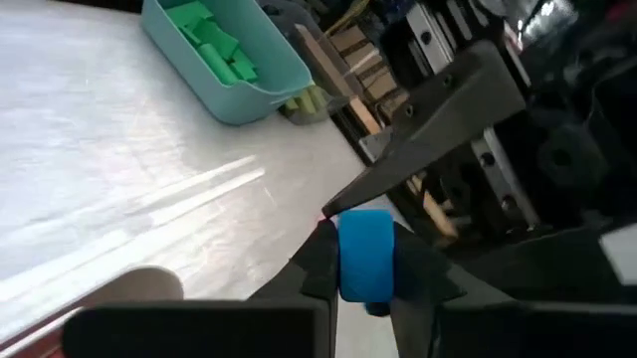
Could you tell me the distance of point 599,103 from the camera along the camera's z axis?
0.117 m

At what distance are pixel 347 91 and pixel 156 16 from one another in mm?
356

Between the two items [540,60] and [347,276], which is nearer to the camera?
[347,276]

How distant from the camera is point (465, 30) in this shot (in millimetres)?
133

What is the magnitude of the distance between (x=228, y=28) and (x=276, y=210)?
28.7 centimetres

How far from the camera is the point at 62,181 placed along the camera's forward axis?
0.830ft

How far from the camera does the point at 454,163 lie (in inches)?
6.09

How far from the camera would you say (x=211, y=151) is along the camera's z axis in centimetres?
37.8

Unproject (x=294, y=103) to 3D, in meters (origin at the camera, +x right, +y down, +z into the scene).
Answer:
(-0.045, -0.129, 0.531)

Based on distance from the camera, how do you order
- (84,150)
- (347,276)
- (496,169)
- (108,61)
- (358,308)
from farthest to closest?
(358,308), (108,61), (84,150), (496,169), (347,276)

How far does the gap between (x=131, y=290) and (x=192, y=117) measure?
0.247m

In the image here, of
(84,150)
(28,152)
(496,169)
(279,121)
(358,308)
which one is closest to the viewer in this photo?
(496,169)

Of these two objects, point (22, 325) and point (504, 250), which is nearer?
point (504, 250)

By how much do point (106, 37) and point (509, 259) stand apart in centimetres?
43.6

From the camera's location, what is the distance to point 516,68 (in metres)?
0.125

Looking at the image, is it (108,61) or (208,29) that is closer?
(108,61)

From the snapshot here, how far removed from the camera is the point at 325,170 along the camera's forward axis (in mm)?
529

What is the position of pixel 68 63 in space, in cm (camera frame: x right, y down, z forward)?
(-24.6, -11.6, 31.0)

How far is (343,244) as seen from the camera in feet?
0.282

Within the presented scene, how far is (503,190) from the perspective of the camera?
142mm

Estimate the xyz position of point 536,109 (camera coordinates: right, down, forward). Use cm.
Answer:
(8.8, -3.0, 13.0)

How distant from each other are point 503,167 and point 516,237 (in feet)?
0.097

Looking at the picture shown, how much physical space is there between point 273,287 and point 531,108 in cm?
12.4
